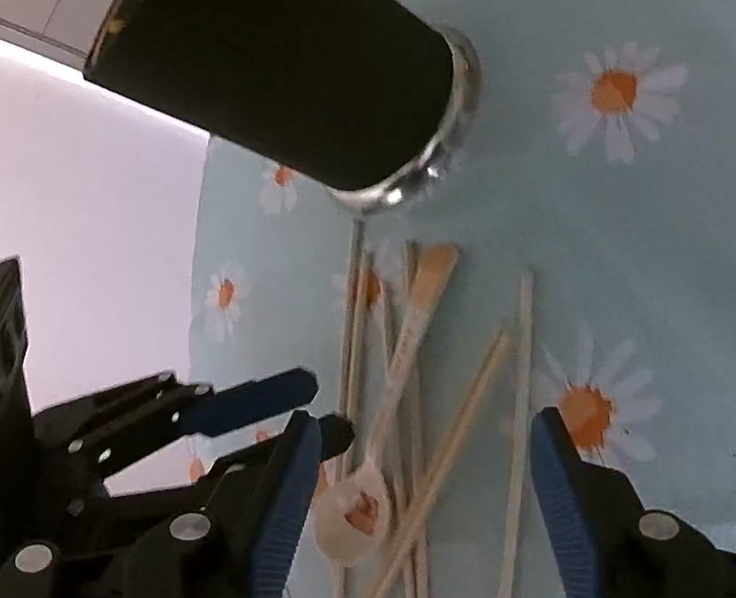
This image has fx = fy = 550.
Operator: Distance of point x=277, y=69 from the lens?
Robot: 20.3 cm
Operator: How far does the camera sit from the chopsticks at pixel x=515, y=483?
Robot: 19.8 cm
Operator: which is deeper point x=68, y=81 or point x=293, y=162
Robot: Point x=68, y=81
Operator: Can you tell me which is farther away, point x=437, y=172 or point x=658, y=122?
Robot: Point x=437, y=172
